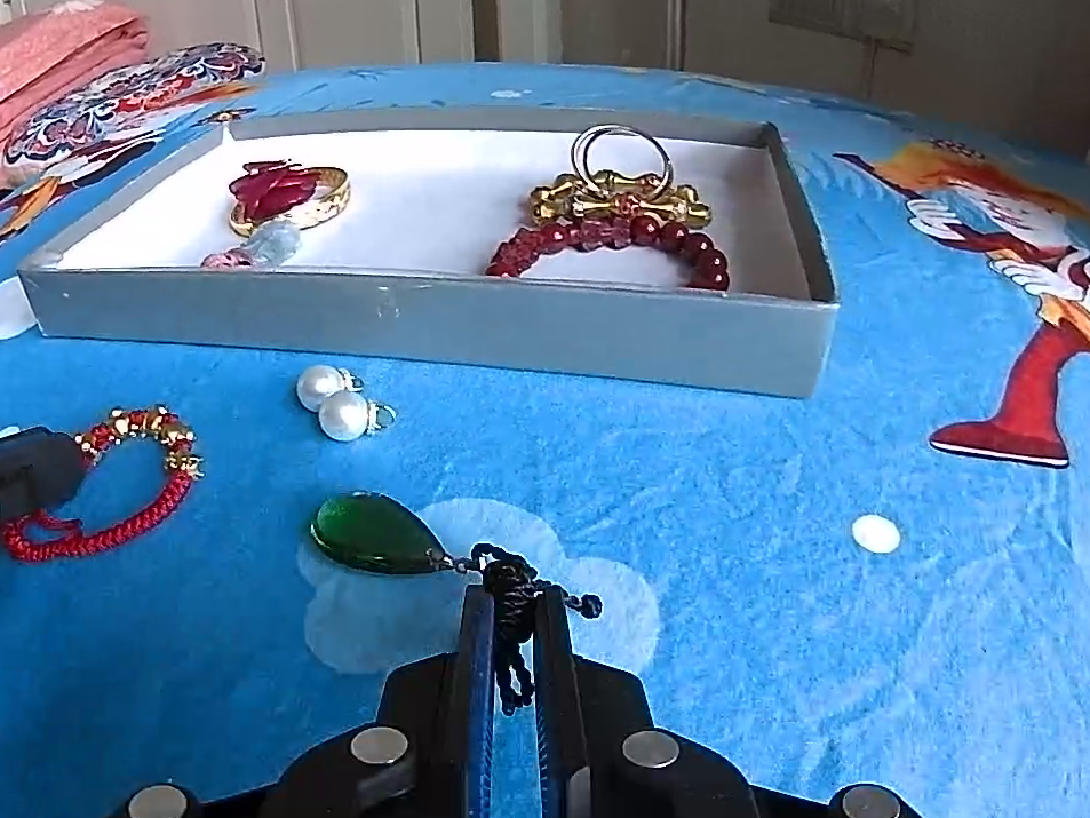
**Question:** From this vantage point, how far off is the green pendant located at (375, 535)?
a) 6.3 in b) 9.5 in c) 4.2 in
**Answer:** a) 6.3 in

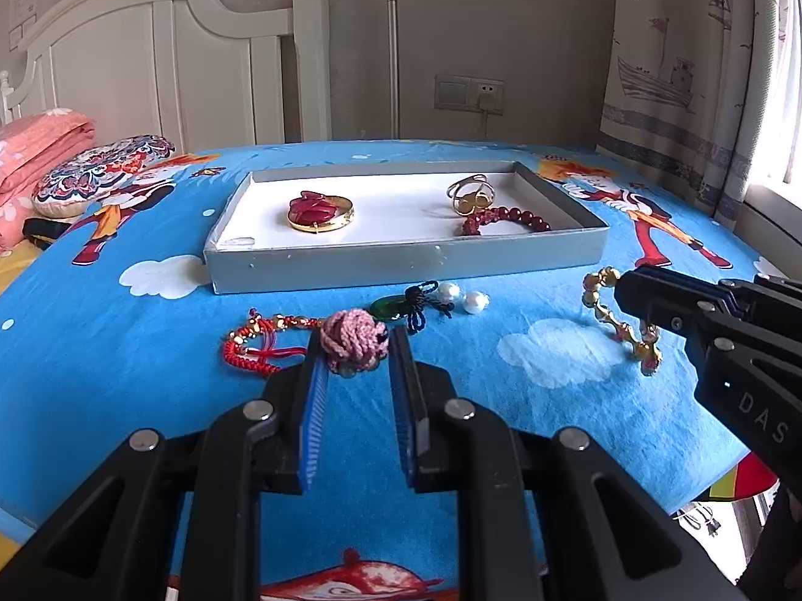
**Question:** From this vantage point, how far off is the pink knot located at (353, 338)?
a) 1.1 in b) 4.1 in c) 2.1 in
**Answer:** b) 4.1 in

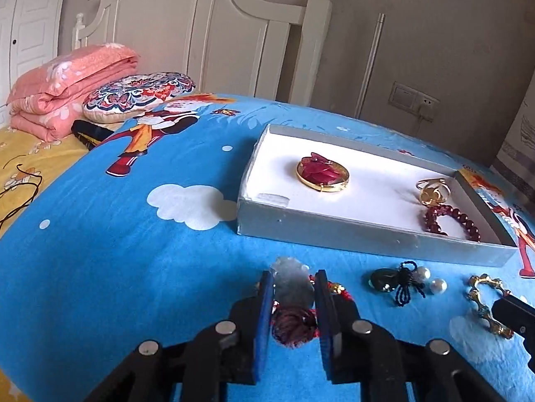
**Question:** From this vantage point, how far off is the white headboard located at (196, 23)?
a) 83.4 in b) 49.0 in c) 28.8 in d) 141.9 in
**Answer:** c) 28.8 in

